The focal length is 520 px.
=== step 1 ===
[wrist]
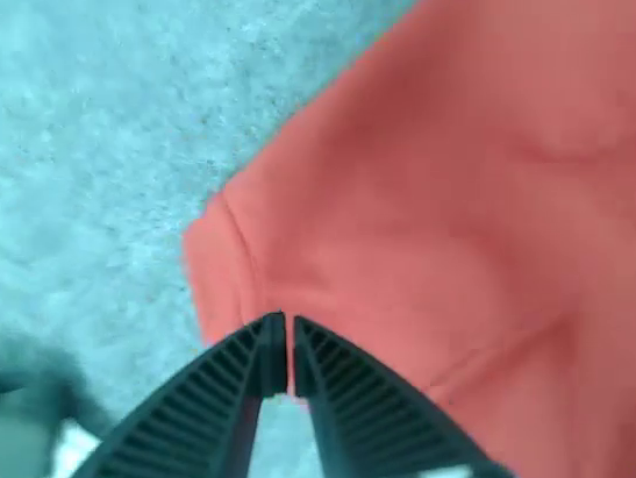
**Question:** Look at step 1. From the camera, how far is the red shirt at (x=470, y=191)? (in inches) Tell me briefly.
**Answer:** Roughly 8.1 in from the viewpoint.

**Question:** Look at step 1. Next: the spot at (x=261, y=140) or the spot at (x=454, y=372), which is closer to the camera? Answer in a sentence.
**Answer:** The spot at (x=454, y=372) sits closer.

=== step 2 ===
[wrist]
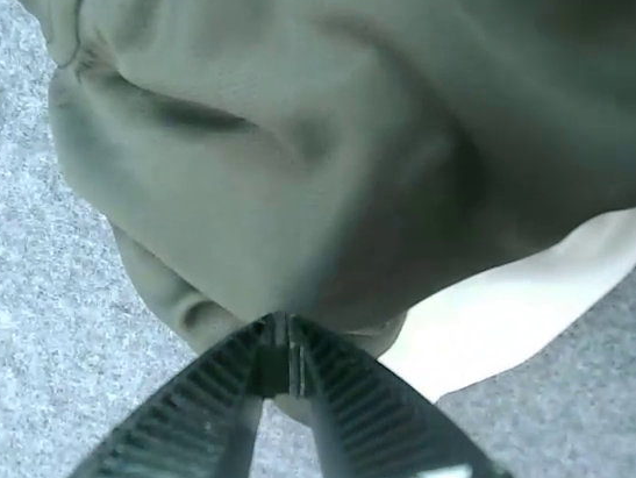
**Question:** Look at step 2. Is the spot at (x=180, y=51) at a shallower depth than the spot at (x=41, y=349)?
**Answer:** yes

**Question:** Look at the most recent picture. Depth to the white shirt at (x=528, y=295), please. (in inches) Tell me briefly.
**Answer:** 6.0 in, roughly.

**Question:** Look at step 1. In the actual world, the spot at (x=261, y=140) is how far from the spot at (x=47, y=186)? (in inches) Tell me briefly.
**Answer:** Around 4.6 in, point to point.

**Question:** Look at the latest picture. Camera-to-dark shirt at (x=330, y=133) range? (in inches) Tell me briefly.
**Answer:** About 4.3 in from the camera.

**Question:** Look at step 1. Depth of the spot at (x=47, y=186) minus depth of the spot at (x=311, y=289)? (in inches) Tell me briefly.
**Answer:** Around 1.9 in deeper.

